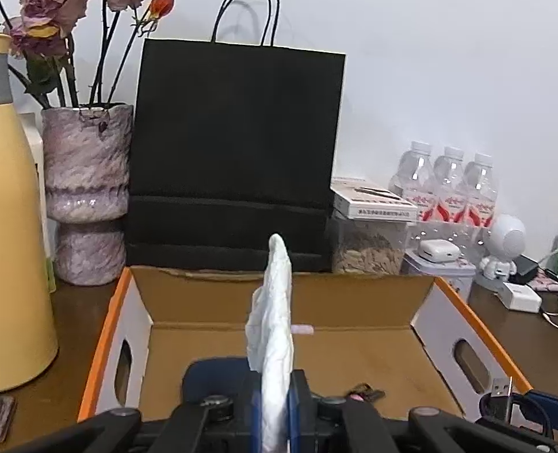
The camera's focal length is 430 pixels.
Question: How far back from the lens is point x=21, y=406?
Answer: About 29.7 centimetres.

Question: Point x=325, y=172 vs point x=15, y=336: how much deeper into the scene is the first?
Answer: About 21.6 centimetres.

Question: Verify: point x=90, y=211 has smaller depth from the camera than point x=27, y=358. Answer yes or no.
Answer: No.

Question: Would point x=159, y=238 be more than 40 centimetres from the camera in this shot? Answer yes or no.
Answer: Yes.

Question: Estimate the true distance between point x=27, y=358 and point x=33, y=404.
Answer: About 4.4 centimetres.

